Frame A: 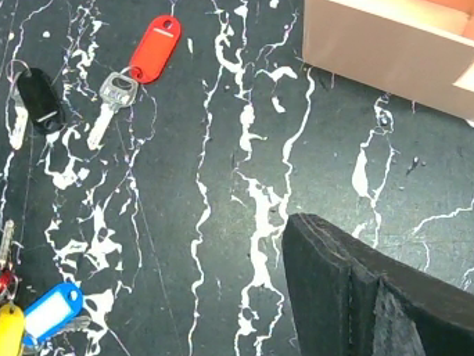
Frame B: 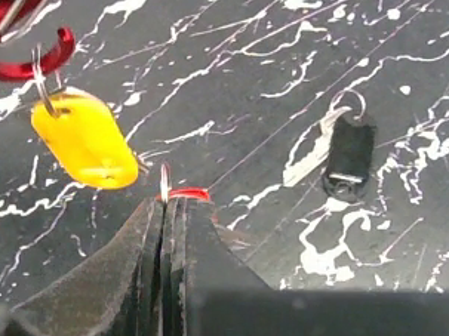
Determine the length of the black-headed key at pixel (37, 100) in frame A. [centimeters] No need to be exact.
It comes to about 5 cm.

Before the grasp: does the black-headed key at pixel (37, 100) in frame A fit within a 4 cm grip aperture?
Yes

